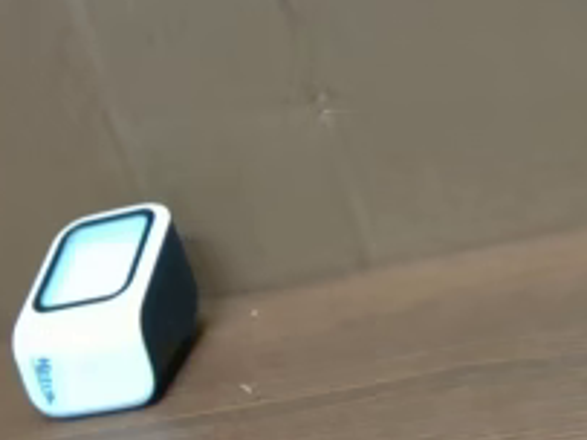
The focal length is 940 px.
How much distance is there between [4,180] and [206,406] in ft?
0.887

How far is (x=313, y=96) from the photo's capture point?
2.057 ft

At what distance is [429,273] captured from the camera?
625mm

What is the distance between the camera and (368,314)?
59.2 cm

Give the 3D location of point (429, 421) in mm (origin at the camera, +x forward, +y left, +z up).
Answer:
(460, -68, -101)

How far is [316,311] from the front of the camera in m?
0.623

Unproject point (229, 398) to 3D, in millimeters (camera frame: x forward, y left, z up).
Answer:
(551, 37, -105)

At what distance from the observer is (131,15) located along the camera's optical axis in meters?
0.638

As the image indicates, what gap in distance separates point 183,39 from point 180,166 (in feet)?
0.295

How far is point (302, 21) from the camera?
2.002ft

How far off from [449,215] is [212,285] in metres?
0.188

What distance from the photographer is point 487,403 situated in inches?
17.99

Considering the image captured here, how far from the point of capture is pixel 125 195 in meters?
0.694

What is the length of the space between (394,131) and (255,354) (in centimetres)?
17.1

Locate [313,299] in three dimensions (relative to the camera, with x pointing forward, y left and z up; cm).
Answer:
(64.4, -1.5, -5.5)

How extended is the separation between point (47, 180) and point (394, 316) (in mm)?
287

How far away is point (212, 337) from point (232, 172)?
4.55 inches

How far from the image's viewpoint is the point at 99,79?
663 millimetres
